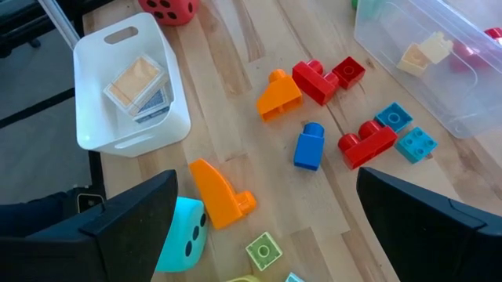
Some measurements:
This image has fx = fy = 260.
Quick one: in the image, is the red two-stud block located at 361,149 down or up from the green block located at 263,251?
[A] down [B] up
B

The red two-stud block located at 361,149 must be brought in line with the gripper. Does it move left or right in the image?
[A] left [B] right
A

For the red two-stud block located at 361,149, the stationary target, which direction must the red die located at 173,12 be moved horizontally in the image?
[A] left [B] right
B

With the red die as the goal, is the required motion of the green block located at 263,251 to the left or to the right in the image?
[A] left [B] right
A

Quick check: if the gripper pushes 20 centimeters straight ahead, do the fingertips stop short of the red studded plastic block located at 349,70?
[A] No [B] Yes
B

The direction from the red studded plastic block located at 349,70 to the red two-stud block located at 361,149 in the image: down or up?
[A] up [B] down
B

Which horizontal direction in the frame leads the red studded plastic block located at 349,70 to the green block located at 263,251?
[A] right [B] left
B

